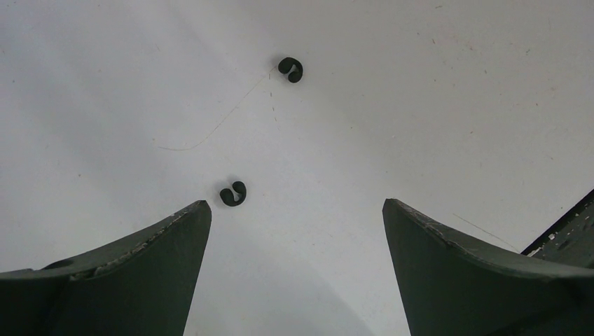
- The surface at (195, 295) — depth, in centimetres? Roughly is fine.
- 31 centimetres.
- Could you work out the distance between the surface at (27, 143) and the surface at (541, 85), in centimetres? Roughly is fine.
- 55 centimetres.
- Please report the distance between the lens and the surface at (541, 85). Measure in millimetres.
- 307 millimetres.
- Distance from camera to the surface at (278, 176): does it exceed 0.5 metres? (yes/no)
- No.
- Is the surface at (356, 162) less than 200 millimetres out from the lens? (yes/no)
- No.
